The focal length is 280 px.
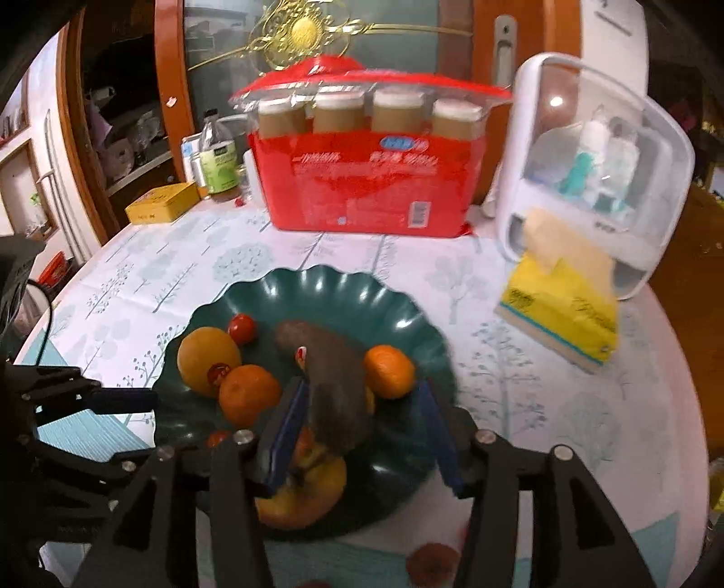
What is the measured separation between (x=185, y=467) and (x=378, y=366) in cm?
13.6

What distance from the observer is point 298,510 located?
10.6 cm

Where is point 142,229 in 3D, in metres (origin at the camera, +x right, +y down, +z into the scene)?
(-0.477, -0.178, 0.438)

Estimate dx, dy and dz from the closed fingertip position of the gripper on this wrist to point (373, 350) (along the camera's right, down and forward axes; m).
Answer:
(0.006, -0.009, 0.061)

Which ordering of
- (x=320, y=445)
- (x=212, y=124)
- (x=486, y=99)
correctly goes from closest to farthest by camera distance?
(x=320, y=445) < (x=486, y=99) < (x=212, y=124)

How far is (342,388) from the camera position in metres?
0.137

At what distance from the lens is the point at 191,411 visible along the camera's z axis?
0.180 metres

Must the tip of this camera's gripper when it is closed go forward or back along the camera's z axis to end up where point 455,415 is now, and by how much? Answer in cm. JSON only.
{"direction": "back", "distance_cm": 4.5}

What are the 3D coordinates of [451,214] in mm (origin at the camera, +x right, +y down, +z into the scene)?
(114, -125, 330)

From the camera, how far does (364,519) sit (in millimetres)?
126

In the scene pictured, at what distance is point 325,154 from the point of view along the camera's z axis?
0.272m

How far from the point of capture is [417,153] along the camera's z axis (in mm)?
265

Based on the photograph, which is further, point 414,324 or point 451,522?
point 414,324

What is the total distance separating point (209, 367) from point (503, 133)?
503mm

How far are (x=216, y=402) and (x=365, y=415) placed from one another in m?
0.138

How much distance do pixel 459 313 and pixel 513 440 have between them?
13.6cm

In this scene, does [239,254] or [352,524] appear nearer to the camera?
[352,524]

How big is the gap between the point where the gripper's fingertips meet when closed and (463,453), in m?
0.068

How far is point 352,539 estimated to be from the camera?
0.132m

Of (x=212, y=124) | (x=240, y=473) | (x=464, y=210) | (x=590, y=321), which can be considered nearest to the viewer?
(x=240, y=473)

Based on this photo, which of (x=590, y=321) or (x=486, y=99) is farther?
(x=486, y=99)

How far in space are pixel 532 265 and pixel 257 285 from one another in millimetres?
277

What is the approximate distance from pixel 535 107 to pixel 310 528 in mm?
400

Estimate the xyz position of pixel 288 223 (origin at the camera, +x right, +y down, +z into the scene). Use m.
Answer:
(-0.105, -0.122, 0.363)

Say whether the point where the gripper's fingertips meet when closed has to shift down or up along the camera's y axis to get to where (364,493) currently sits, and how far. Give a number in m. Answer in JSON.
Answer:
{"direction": "down", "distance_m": 0.076}

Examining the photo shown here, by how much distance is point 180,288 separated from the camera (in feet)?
0.980

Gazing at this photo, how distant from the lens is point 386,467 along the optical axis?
0.158m
